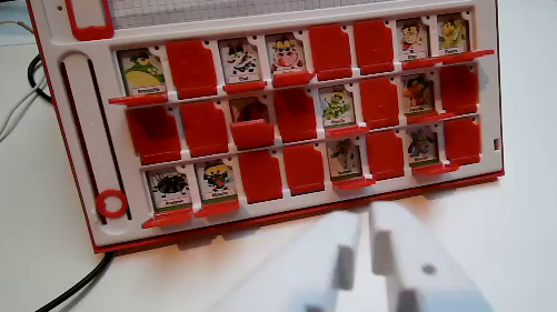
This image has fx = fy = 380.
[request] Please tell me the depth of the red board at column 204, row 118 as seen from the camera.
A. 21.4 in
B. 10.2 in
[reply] B
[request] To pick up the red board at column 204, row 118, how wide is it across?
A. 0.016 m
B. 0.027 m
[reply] B
